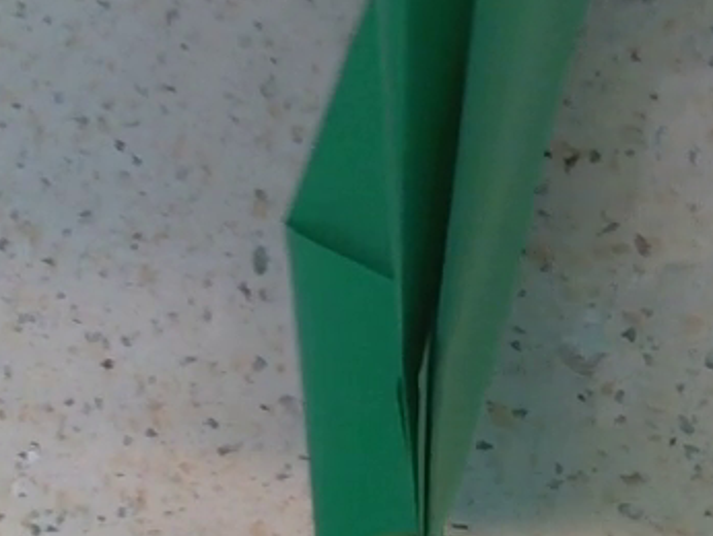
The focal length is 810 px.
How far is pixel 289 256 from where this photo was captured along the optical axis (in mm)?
156

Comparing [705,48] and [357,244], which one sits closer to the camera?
[705,48]

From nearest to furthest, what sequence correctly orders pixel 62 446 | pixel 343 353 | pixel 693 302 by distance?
pixel 693 302 → pixel 343 353 → pixel 62 446

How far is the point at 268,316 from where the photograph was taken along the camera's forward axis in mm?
157

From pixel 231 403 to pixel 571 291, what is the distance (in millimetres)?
69

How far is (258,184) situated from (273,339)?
3.0 cm

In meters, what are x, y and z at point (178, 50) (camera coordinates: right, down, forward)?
(-0.036, -0.044, 0.168)

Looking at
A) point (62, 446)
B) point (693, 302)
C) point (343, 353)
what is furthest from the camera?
point (62, 446)

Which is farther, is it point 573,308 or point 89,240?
point 89,240

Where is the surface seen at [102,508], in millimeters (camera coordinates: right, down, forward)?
(-53, 50, 169)

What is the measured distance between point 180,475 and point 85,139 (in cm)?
7.4

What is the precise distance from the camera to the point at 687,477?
12.6cm

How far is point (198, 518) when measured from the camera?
160 millimetres

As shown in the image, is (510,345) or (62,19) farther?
(62,19)

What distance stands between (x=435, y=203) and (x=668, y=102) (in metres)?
0.061

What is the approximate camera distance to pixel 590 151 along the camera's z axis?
5.32 inches

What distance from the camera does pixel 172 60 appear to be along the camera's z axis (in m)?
0.169

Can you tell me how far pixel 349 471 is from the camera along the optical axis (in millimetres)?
149

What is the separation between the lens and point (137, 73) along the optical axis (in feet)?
0.564

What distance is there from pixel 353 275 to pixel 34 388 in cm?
7.8

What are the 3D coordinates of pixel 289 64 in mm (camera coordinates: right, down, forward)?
(-13, -39, 158)

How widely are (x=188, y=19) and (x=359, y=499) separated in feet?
0.334

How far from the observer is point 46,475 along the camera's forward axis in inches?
6.90
